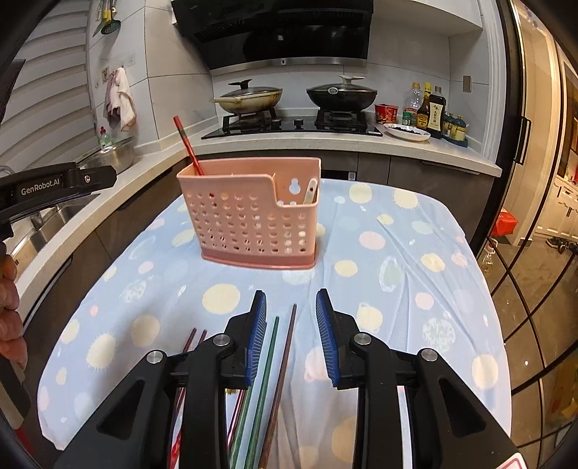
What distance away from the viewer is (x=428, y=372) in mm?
56

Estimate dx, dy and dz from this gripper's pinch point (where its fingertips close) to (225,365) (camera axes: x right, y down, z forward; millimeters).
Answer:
(-24, 7, -61)

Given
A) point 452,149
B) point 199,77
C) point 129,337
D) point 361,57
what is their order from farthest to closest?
point 199,77 → point 361,57 → point 452,149 → point 129,337

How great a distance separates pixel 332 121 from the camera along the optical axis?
0.883 meters

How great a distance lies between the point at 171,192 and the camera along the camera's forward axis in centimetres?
76.1

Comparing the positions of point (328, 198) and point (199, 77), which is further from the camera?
point (199, 77)

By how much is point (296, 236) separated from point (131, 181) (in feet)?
1.902

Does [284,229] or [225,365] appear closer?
[225,365]

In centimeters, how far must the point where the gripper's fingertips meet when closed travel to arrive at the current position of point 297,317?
14.2

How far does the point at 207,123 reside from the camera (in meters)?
1.123

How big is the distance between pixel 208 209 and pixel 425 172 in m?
0.761

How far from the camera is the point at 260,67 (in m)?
0.977

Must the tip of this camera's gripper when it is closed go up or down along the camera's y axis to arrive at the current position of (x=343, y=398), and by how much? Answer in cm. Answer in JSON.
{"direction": "down", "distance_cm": 11.9}

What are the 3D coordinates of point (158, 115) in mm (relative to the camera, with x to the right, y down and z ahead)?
(-572, -549, 728)

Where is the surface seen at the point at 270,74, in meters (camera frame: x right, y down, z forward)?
(-0.116, -0.961, 1.013)

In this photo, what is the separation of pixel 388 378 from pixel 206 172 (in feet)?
1.085

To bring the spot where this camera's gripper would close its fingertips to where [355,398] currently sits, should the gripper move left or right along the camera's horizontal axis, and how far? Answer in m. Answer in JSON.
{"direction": "right", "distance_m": 0.064}

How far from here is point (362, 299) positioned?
0.275 metres

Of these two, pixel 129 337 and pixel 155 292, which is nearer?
pixel 129 337

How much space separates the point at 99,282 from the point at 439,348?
550 millimetres

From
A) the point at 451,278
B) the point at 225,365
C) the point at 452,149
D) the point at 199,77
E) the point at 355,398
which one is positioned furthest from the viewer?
the point at 199,77

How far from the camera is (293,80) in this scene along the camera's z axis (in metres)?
1.023

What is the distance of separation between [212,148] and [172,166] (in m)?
0.169

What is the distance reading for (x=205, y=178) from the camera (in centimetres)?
24.7

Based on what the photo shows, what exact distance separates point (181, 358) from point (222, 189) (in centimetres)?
21.7

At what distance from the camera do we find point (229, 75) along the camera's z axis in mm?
1030

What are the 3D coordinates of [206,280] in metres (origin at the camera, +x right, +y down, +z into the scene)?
(-0.124, 0.055, 0.311)
